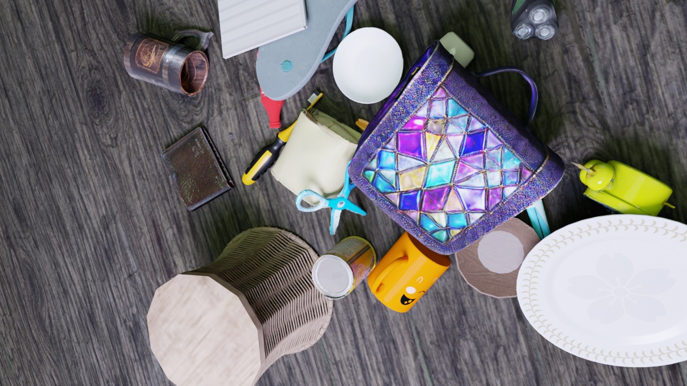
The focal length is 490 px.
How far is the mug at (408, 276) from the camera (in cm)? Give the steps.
Edges: (428, 248), (381, 303)
Real span ≈ 10.1 cm
Span in pixels = √((428 − 381)² + (303 − 248)²) = 72 px
Depth = focal length × real span / span in pixels = 490 × 10.1 / 72 = 68.7 cm
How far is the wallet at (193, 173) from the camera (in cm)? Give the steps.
Edges: (180, 139), (213, 199)
Real span ≈ 11.9 cm
Span in pixels = √((213 − 180)² + (199 − 139)²) = 68 px
Depth = focal length × real span / span in pixels = 490 × 11.9 / 68 = 85.8 cm
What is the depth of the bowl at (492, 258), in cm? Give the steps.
Edges: (468, 284), (540, 239)
Real span ≈ 11.7 cm
Span in pixels = √((540 − 468)² + (284 − 239)²) = 85 px
Depth = focal length × real span / span in pixels = 490 × 11.7 / 85 = 67.4 cm
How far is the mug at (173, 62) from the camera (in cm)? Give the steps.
Edges: (123, 62), (208, 62)
Real span ≈ 13.9 cm
Span in pixels = 208 − 123 = 85 px
Depth = focal length × real span / span in pixels = 490 × 13.9 / 85 = 80.1 cm
